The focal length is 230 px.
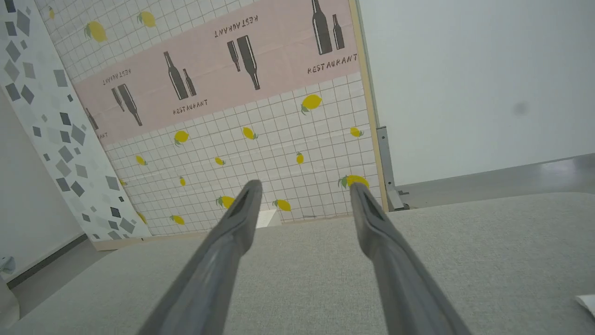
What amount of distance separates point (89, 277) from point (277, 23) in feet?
2.883

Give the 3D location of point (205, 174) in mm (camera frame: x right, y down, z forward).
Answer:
(-422, 39, 1055)

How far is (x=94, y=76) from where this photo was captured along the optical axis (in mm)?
986

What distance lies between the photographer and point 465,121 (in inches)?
36.17

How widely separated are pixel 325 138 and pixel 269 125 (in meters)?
0.225

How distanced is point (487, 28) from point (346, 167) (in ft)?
2.342

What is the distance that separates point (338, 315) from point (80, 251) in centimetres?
211.2

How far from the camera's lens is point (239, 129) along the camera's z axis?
0.940 metres

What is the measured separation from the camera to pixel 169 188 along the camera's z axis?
113.2cm

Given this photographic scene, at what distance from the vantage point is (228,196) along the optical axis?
1.073 meters

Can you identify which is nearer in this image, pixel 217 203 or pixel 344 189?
pixel 344 189

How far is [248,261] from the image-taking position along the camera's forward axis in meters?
0.378

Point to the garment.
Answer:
(587,304)

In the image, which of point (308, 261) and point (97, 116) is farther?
point (97, 116)

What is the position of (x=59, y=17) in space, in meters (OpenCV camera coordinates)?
(-1.018, -0.637, 0.918)

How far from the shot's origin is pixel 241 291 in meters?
0.317

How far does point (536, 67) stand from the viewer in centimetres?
80.5

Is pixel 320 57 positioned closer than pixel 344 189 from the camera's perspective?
Yes
